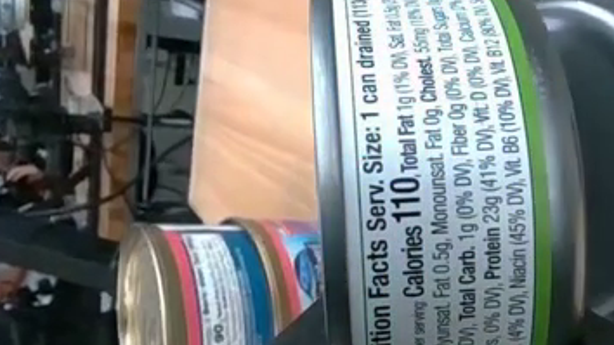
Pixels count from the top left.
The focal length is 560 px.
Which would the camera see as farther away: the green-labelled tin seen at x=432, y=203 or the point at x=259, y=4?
The point at x=259, y=4.

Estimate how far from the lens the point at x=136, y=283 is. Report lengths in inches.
About 9.4 in.

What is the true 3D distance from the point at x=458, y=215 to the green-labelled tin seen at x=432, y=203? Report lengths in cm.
About 0.4 cm.

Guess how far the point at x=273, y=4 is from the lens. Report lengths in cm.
About 32.5 cm.

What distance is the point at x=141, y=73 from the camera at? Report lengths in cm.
About 154.8 cm.

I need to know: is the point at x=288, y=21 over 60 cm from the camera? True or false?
False.

